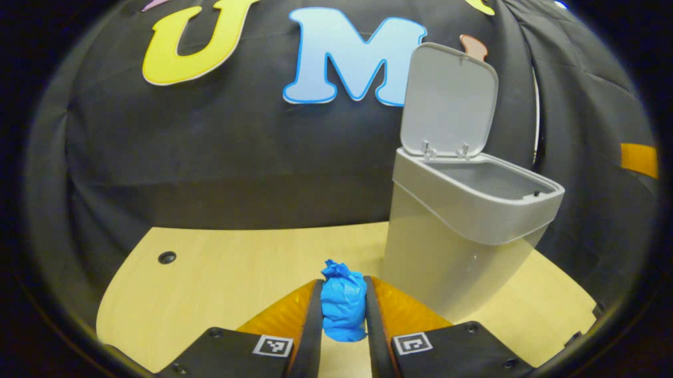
[request] What's the range from the camera to pixel column 457, row 139? In inches, please. Use a full sentence.
[reply] The distance between the lens and pixel column 457, row 139 is 12.8 inches.
[request] Depth estimate for the tabletop seen at column 214, row 281, please. In inches, please. Use a full sentence.
[reply] The tabletop seen at column 214, row 281 has a depth from the camera of 14.4 inches.
[request] Please estimate how far the tabletop seen at column 214, row 281 lies from pixel column 200, row 113. In inches, please. Use a full sentence.
[reply] Going straight from the tabletop seen at column 214, row 281 to pixel column 200, row 113 covers 17.4 inches.
[request] Which lies at a shorter distance from the camera: pixel column 332, row 317 or pixel column 200, row 113? Use a full sentence.
[reply] When pixel column 332, row 317 and pixel column 200, row 113 are compared by distance to the camera, the closer is pixel column 332, row 317.
